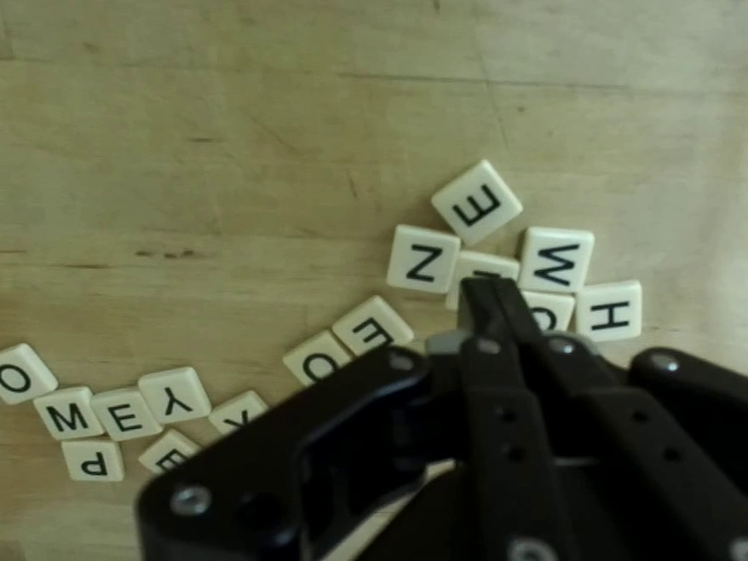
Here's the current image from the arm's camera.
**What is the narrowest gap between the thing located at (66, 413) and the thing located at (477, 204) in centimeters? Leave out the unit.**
13.0

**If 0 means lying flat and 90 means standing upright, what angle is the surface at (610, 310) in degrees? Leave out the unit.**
2

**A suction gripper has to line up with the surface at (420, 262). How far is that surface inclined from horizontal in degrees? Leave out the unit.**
0

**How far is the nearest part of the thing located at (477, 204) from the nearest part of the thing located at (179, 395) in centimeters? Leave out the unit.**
9.6

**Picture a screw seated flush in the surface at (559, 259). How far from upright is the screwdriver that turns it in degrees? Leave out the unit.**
2

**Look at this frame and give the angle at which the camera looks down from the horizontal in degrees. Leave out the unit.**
60

